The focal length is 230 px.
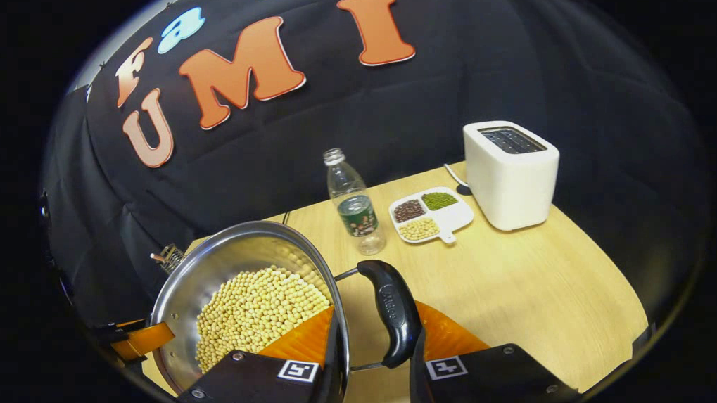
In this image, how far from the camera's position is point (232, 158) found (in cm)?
59.1

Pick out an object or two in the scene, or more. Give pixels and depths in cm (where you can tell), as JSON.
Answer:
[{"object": "clear water bottle", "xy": [354, 202]}, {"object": "white toaster", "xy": [511, 174], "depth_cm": 26.4}, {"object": "white divided dish", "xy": [430, 216], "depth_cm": 41.4}]

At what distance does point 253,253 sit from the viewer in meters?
0.226

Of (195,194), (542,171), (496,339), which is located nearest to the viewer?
(496,339)

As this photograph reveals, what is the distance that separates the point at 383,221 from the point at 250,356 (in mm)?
427

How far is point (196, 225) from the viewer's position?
0.698m

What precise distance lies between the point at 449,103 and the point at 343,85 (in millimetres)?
306

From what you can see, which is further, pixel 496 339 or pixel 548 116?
pixel 548 116

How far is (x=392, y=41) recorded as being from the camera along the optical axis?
1.457ft

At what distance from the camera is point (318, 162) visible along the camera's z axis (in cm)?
63.7

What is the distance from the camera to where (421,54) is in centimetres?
46.8

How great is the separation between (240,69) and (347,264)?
24.30 inches

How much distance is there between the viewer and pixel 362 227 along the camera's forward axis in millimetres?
361

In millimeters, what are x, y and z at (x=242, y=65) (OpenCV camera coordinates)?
(-317, -415, 436)

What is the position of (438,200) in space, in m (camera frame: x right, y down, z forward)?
(0.168, -0.004, 0.456)

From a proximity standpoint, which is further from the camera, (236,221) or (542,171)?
(236,221)

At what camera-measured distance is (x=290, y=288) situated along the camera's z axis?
0.202 m

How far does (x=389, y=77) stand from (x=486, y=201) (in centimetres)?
43.4
